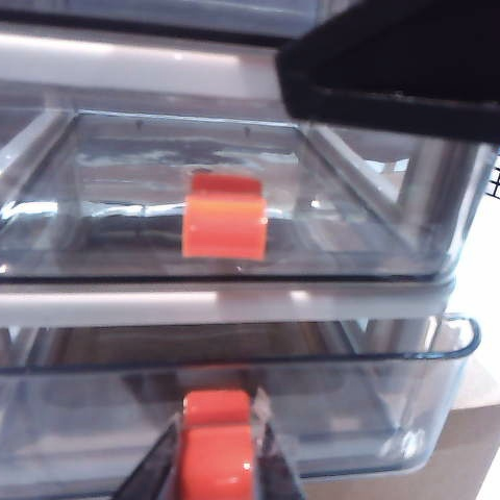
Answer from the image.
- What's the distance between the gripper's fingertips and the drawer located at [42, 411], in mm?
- 55 mm
